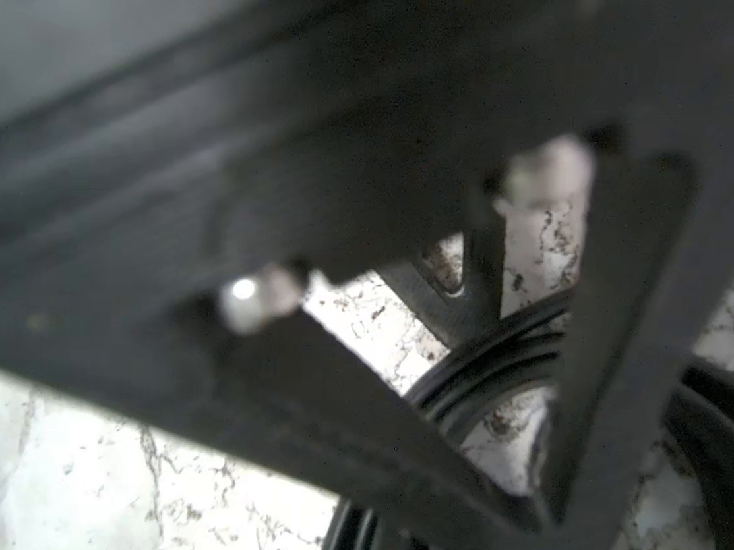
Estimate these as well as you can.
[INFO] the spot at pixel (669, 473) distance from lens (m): 0.110
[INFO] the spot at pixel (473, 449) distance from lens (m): 0.120
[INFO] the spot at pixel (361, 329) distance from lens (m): 0.132
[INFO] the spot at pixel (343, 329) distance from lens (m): 0.133
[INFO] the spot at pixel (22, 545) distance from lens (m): 0.137
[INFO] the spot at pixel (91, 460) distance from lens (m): 0.139
